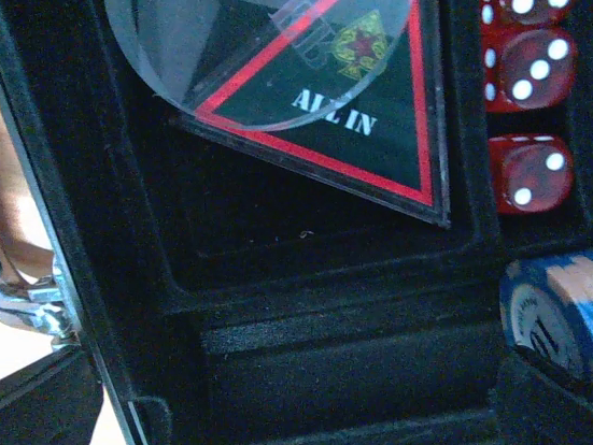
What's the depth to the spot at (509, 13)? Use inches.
about 3.2 in
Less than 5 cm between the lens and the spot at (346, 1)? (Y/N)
N
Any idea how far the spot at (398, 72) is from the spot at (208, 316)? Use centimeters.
about 7.8 cm
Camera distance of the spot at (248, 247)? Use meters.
about 0.106 m
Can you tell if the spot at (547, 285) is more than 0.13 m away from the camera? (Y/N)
N
